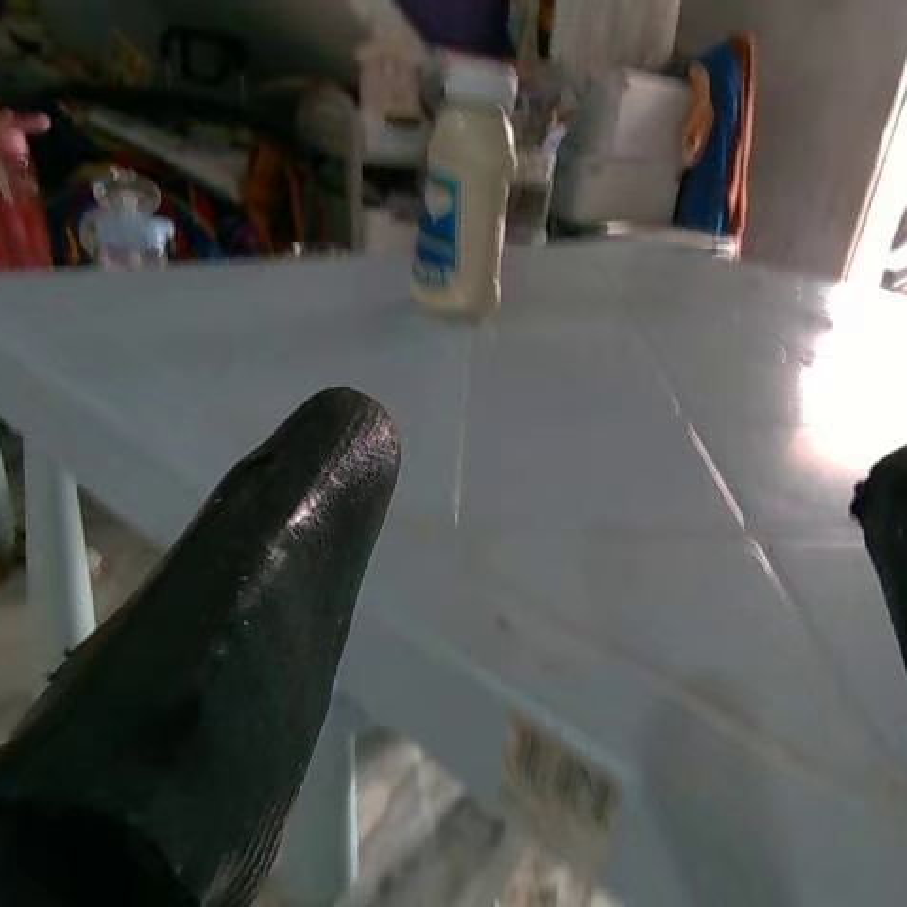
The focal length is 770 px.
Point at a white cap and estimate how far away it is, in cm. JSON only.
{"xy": [471, 76], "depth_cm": 41.5}
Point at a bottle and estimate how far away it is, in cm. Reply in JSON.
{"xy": [471, 150], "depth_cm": 42.3}
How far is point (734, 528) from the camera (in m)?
0.29
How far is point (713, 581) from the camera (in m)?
0.25
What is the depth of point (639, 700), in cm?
19.7
